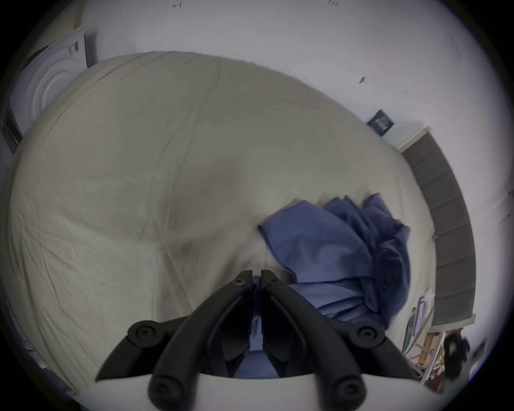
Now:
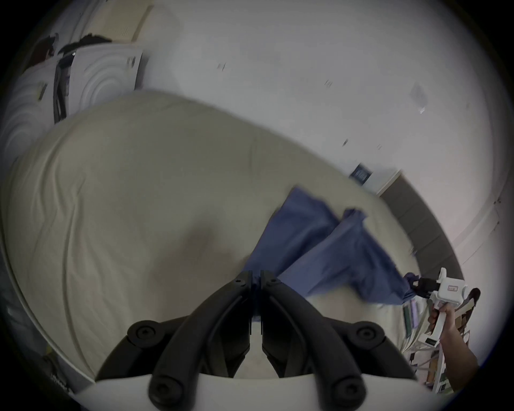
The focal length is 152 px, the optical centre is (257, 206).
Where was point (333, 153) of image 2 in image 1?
[344, 94]
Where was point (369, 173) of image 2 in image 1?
[392, 123]
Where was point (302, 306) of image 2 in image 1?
on the gripper
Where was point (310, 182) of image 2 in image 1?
[305, 140]
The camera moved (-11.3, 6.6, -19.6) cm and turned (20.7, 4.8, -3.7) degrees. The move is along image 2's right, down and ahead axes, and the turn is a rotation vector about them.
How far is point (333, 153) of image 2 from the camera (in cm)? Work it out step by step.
Match in image 1: (344, 94)
Lens distortion: too large to triangulate
Depth ≈ 99.1 cm
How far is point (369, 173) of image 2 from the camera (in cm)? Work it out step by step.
Match in image 1: (392, 123)
Lens distortion: too large to triangulate
Depth ≈ 104.2 cm
